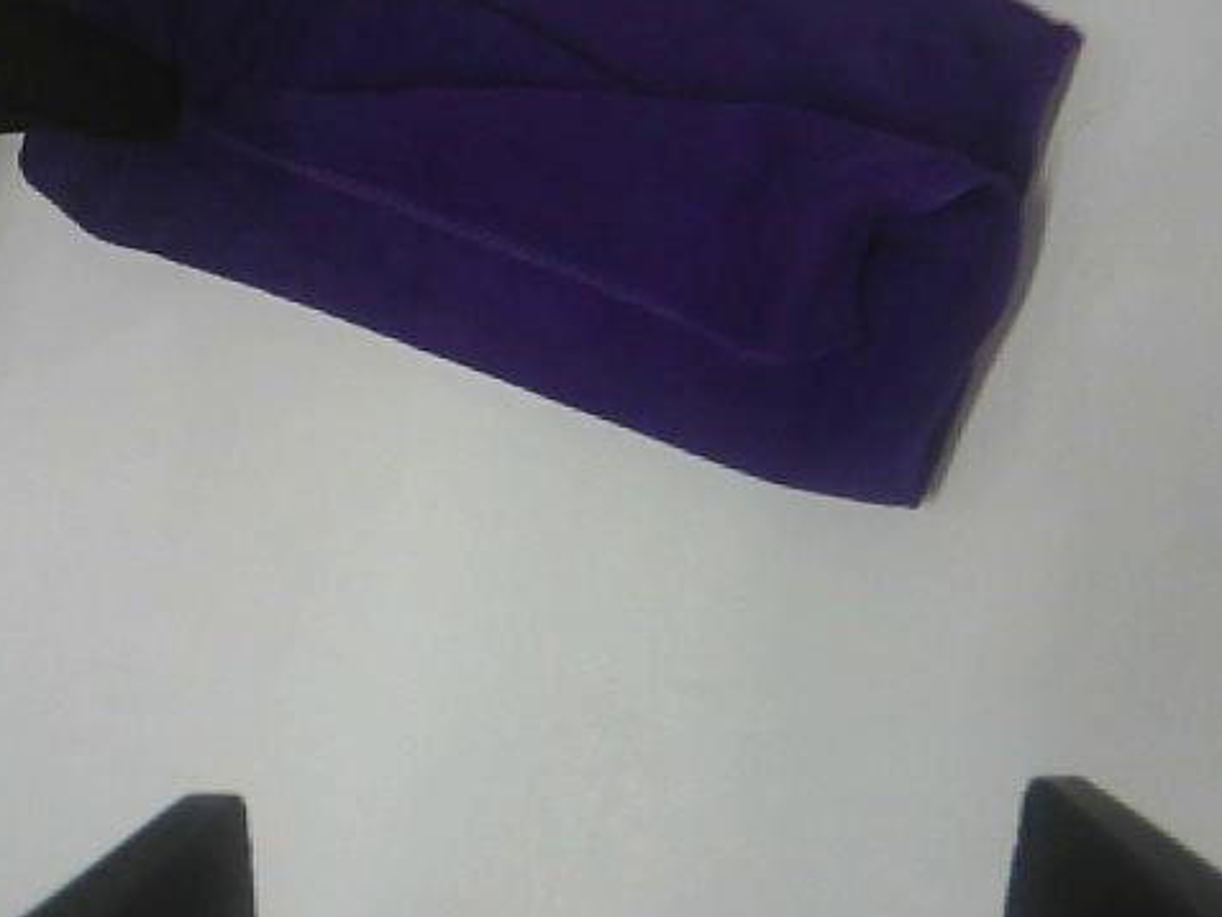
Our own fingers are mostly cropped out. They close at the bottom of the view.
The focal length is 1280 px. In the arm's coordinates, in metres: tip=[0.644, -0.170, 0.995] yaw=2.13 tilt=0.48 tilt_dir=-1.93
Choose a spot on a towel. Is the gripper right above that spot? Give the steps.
Towel: at (575, 221)
Where the gripper would land: (873, 671)
Gap right in the image ~ -0.082 m
Gap up in the image ~ 0.128 m
Image right, in the arm's axes = (cos(yaw), sin(yaw)) = (cos(2.13), sin(2.13)) = (-0.531, 0.848)
Image up, in the arm's axes = (-sin(yaw), cos(yaw)) = (-0.848, -0.531)
Move = gap right * image right + gap up * image up = -0.082 * (-0.531, 0.848) + 0.128 * (-0.848, -0.531) = (-0.065, -0.138) m
Goal = tip + move = (0.644, -0.170) + (-0.065, -0.138) = (0.579, -0.308) m
Distance to move = sqrt((-0.065)**2 + (-0.138)**2) = 0.153 m
Lined up (within 0.02 m)? 0.153 >= 0.02, so no
